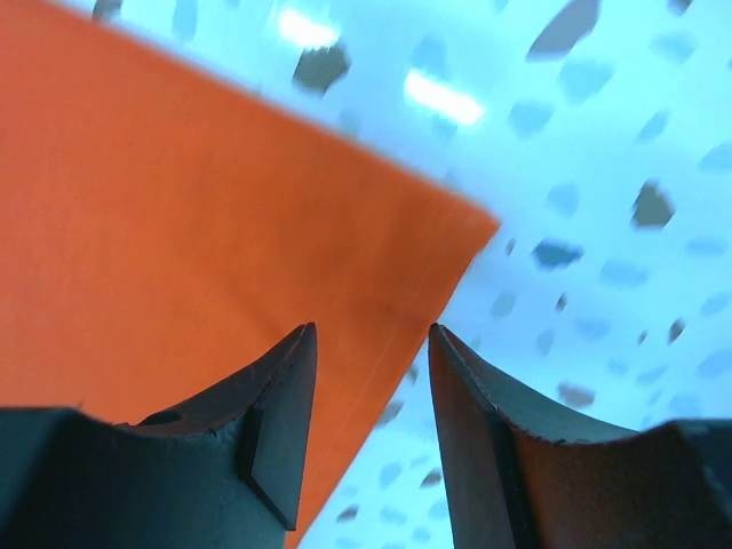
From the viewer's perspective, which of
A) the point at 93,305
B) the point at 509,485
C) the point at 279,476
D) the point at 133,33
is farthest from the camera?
the point at 93,305

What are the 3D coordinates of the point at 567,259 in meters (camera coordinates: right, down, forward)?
(0.076, -0.009, 0.177)

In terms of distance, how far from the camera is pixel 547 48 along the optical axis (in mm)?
146

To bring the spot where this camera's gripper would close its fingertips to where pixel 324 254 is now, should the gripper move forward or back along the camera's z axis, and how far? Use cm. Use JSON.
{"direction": "forward", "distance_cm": 2.4}

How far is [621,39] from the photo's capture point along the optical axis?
14.5 centimetres

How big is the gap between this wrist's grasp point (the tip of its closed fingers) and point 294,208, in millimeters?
55

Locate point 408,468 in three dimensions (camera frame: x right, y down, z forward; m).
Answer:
(0.017, 0.092, 0.221)

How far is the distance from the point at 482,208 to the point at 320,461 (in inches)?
5.56

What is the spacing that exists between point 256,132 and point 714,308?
19.7 cm

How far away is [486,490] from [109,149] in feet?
0.521

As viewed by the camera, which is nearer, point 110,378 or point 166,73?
point 166,73

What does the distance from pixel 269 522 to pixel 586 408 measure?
17.1 centimetres

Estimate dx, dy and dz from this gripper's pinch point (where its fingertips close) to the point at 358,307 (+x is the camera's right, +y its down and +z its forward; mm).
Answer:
(-5, -8, 33)

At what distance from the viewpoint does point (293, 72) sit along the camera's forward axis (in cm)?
14.7

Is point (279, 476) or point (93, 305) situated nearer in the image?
point (279, 476)

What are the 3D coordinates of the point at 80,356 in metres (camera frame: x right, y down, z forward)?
(-0.125, 0.032, 0.189)

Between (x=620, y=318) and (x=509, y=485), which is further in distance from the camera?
(x=620, y=318)

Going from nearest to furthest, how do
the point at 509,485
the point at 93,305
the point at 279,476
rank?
the point at 509,485, the point at 279,476, the point at 93,305

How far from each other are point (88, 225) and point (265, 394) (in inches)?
4.81

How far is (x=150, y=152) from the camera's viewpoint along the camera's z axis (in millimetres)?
155

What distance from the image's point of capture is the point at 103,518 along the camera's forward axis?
0.040 m

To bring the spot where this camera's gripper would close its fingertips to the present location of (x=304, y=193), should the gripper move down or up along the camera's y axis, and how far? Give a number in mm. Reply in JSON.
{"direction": "up", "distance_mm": 50}

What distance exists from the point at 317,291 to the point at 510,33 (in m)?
0.113

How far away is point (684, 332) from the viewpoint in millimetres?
192

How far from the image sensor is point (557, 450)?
1.82 inches

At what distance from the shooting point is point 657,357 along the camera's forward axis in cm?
19.7

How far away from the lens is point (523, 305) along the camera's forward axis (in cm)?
18.5
